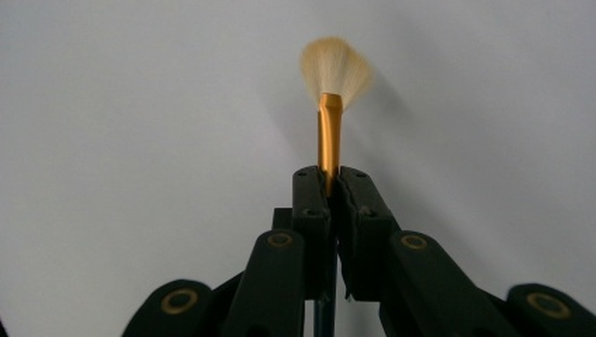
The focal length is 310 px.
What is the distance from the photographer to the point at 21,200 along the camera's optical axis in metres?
0.161

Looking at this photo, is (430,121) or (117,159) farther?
(117,159)

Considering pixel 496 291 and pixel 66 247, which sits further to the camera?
pixel 66 247

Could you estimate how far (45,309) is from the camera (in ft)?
0.496

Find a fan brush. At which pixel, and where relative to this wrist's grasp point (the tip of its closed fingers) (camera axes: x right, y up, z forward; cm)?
[331,132], offset (0.1, 1.7, -2.0)

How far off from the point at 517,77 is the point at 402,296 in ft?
0.400

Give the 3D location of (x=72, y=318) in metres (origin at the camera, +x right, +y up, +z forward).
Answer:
(-0.110, -0.073, 0.148)

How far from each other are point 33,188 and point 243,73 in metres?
0.128

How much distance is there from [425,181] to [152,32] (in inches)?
6.14

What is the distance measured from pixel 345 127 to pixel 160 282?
113mm

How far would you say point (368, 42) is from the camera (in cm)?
14.3

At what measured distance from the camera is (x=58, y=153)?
16.1cm

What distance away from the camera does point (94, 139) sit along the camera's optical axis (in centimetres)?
15.8

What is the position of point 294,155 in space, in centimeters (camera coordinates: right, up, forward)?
(-0.2, 0.6, 14.2)

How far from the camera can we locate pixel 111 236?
5.92 inches

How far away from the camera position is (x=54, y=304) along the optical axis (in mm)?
151

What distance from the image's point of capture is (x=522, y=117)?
0.425ft

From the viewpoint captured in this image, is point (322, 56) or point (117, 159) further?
point (117, 159)
